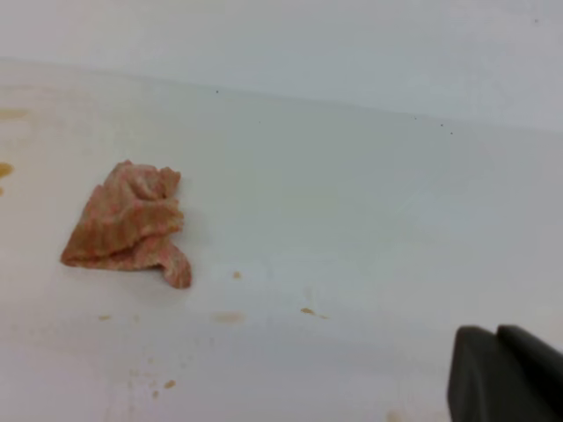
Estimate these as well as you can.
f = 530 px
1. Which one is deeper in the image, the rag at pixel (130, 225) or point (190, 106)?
point (190, 106)
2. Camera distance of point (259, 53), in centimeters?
about 59.7 cm
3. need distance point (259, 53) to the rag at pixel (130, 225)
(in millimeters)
about 319 mm
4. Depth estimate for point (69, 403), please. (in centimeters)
about 27.3 cm
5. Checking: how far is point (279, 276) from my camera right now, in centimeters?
about 37.3 cm
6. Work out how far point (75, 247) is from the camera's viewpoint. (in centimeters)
about 34.7 cm
